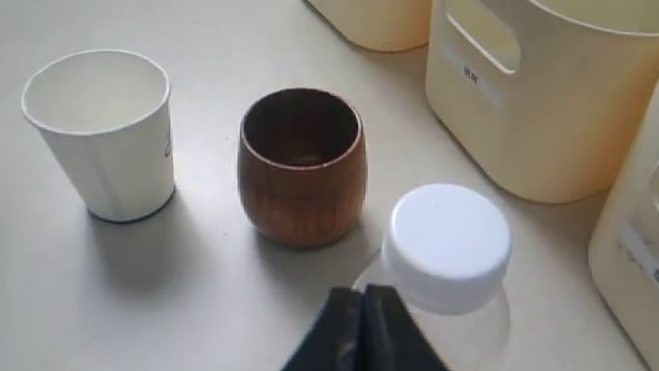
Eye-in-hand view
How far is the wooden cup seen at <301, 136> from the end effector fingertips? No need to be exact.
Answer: ~26 centimeters.
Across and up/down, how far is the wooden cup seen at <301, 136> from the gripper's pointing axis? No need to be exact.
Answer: Left: 4 centimeters, down: 4 centimeters.
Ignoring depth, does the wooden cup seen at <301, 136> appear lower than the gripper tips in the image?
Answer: No.
